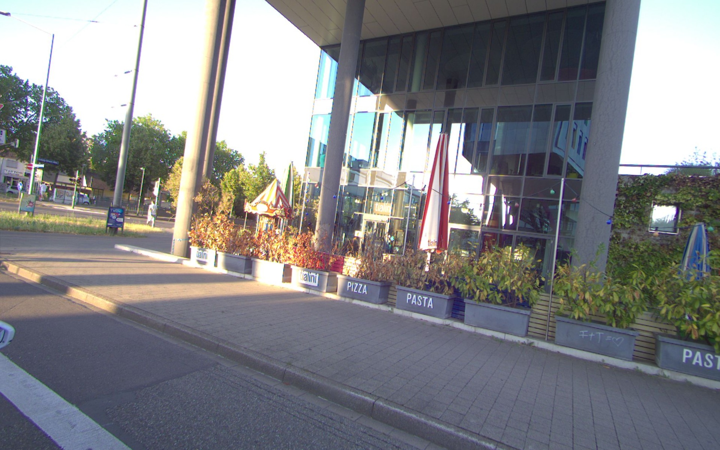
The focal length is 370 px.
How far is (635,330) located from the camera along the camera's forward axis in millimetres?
5357

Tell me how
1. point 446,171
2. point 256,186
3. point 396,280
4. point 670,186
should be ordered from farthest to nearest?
point 256,186 → point 670,186 → point 446,171 → point 396,280

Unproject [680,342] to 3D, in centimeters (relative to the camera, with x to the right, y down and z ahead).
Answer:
(420, 135, 486)

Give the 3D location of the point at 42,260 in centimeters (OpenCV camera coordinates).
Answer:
(-700, 52, 810)

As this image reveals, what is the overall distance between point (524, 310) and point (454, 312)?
1.23 metres

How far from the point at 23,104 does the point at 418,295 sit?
68.7 m

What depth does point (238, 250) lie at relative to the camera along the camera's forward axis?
30.1 feet

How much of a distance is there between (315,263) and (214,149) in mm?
7995

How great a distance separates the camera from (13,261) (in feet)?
24.8

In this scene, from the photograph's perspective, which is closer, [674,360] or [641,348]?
[674,360]

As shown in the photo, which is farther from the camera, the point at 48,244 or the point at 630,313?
the point at 48,244

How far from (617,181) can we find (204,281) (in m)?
8.68

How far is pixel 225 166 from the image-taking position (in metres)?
71.9

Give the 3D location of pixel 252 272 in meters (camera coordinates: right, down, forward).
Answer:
(-2.68, 0.88, 9.10)

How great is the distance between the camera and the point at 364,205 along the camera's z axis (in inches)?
829

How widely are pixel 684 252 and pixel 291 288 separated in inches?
537

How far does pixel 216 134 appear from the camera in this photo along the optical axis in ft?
45.3

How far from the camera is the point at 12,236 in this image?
39.7ft

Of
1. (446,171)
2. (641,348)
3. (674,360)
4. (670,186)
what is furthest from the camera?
(670,186)

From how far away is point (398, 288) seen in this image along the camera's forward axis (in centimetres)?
688

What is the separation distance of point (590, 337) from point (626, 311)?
2.04 feet

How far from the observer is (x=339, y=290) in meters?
7.53
